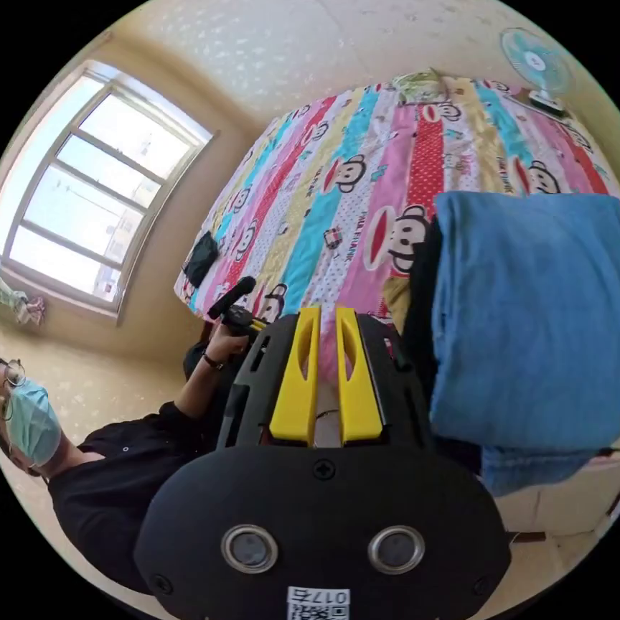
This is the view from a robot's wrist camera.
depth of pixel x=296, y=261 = 23 inches
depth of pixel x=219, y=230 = 39 inches
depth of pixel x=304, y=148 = 31 inches
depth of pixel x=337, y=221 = 22 inches
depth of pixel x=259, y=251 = 28 inches
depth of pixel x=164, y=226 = 51 inches
